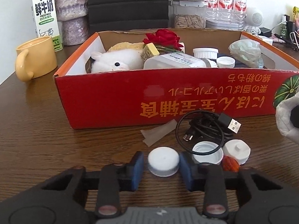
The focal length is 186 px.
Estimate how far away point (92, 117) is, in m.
0.197
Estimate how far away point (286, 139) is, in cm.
19.2
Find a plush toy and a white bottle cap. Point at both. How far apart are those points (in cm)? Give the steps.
Plush toy: at (114, 61), depth: about 23.9 cm
White bottle cap: at (163, 164), depth: about 14.6 cm
Gap in the image plane: about 12.8 cm
Depth gap = 23.9 - 14.6 = 9.3 cm
Distance = sqrt(gap in the image plane^2 + depth gap^2) = sqrt(12.8^2 + 9.3^2) = 15.8 cm
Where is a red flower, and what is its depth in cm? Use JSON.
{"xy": [162, 38], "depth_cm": 25.5}
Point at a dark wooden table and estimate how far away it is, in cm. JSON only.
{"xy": [27, 123], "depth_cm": 21.6}
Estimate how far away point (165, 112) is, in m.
0.203
